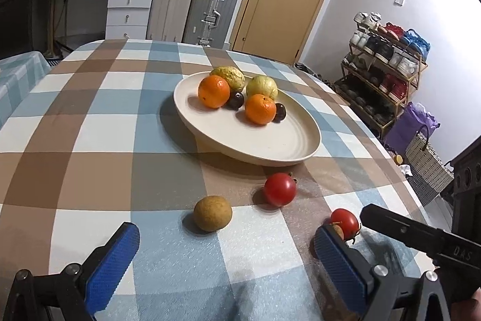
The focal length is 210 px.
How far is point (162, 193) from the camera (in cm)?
17.0
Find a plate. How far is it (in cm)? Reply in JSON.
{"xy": [288, 142], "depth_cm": 26.8}
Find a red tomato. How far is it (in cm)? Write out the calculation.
Pixel: (280, 187)
Edge pixels: (268, 178), (291, 201)
Span in pixels = sqrt((291 - 268)^2 + (201 - 178)^2) = 33 px
Actual span: about 3.0 cm
Depth = focal length * actual span / span in pixels = 210 * 3.0 / 33 = 19.1 cm
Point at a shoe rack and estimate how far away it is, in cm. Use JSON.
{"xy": [381, 63], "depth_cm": 116.8}
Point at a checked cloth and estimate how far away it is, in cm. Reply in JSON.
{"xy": [98, 150], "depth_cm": 17.9}
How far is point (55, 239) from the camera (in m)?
0.11
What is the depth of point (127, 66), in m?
0.32
